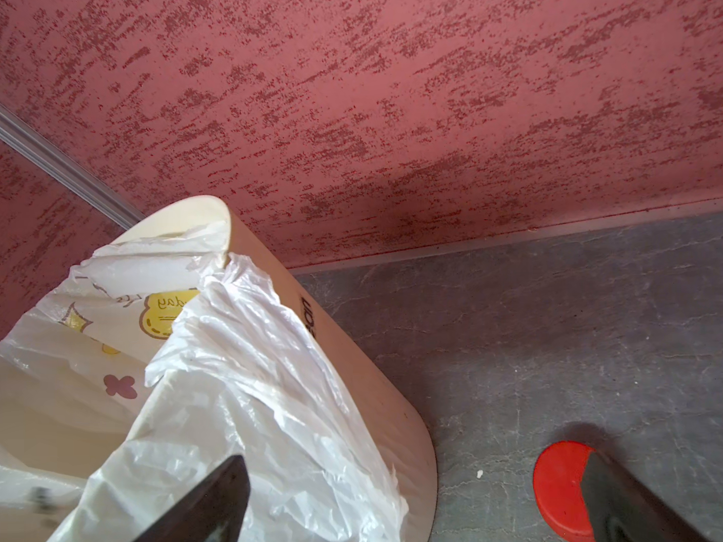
the red cap from gripper fingertips (centimetres) = 24
